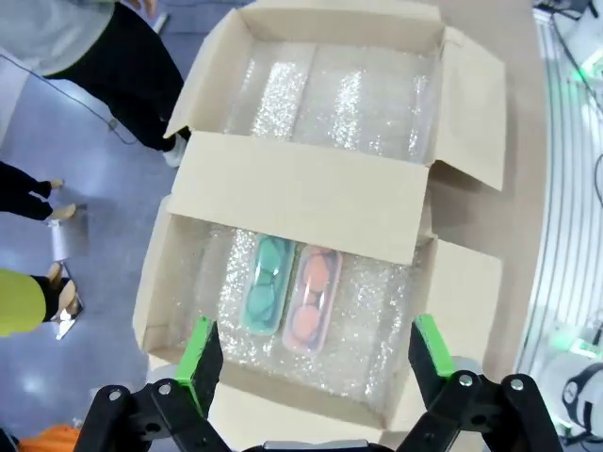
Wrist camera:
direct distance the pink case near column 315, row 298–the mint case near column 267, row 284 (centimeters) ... 7.5
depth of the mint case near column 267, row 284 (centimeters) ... 50.5
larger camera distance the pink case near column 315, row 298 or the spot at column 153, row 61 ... spot at column 153, row 61
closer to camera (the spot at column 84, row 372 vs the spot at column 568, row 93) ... spot at column 568, row 93
